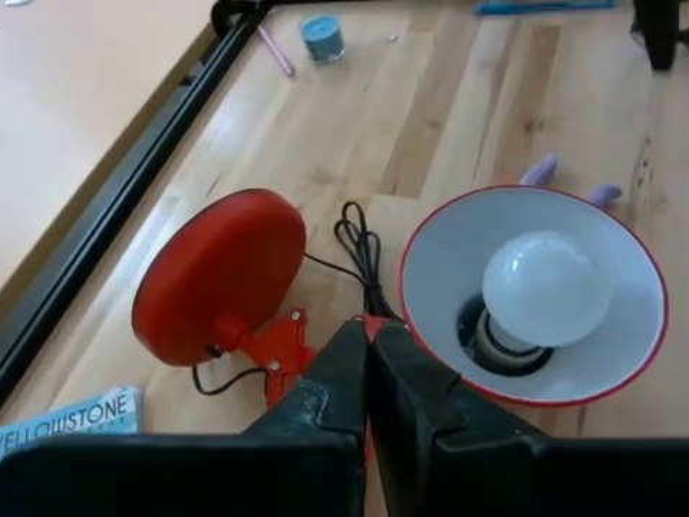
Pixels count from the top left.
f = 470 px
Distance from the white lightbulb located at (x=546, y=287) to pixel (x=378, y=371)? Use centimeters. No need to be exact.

They're about 17cm apart.

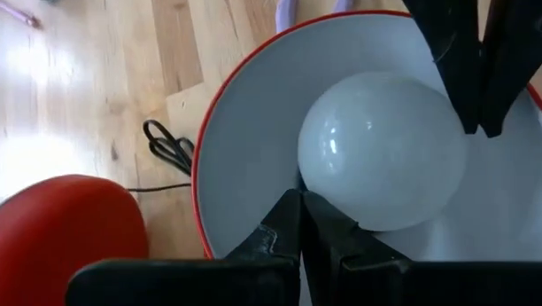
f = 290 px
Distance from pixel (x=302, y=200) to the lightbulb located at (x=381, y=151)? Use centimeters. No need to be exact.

They're about 3cm apart.

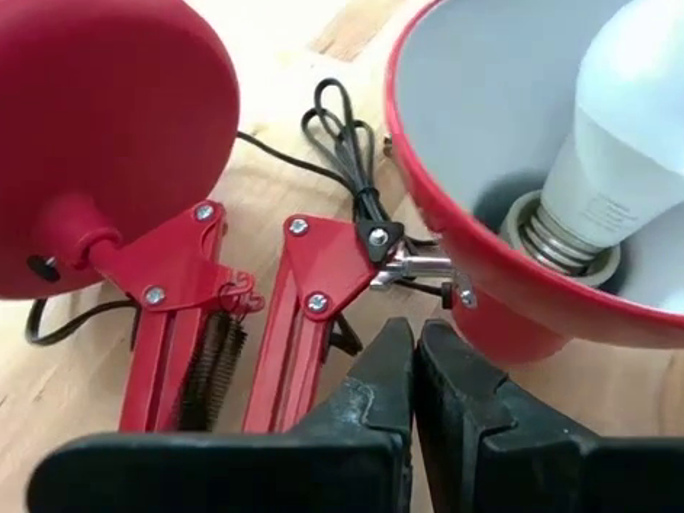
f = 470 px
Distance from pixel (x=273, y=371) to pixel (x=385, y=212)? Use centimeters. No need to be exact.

They're about 13cm apart.

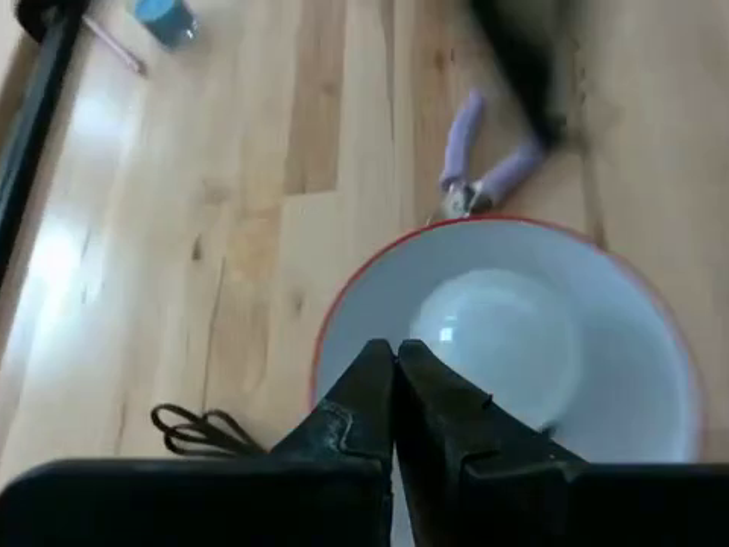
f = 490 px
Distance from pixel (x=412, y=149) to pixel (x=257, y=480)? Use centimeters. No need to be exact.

They're about 36cm apart.

